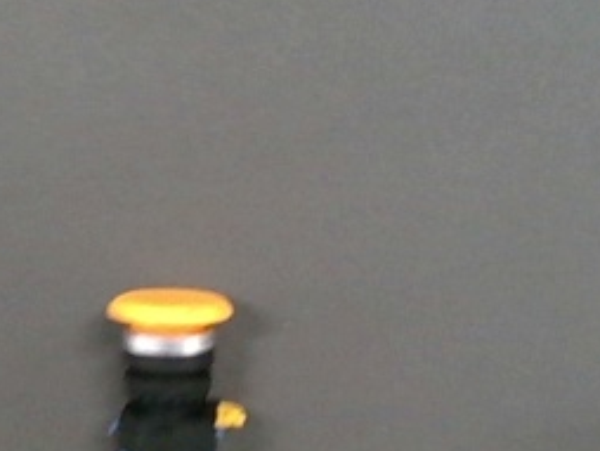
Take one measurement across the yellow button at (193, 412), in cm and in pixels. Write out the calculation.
Physical size ~ 4.3 cm
Edges: (121, 410), (246, 414)
Size in pixels = sqrt((246 - 121)**2 + (414 - 410)**2) = 125 px
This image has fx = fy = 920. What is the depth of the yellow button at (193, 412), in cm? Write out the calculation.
Distance from the camera = focal length * physical size / size in pixels = 920 * 4.3 / 125 = 31.6 cm
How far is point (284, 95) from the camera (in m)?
0.301
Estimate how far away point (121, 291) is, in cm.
31.3
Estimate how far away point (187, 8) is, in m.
0.299
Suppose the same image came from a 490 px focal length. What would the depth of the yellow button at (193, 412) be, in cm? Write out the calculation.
Distance from the camera = focal length * physical size / size in pixels = 490 * 4.3 / 125 = 16.9 cm
